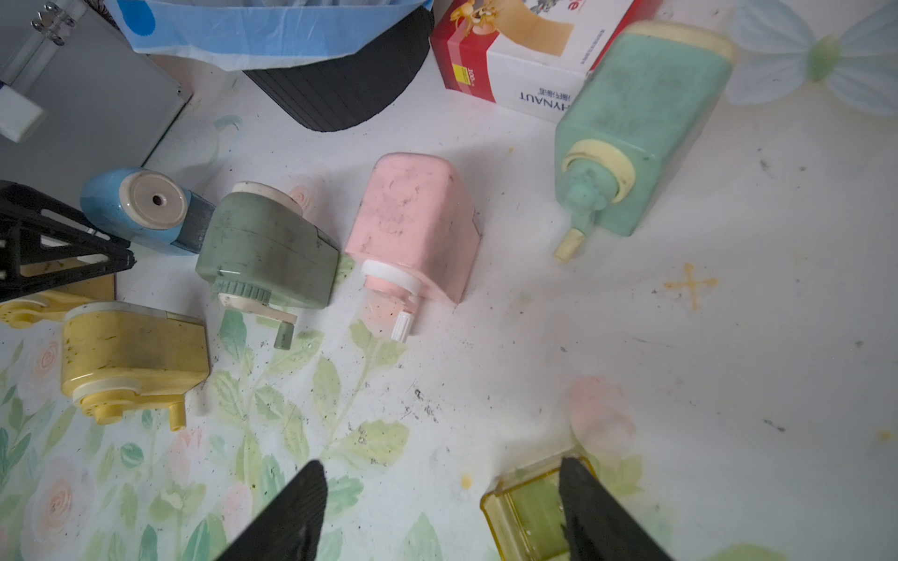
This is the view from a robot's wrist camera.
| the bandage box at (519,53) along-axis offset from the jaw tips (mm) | 194 |
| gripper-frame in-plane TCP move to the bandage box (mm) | 51 right; 128 up |
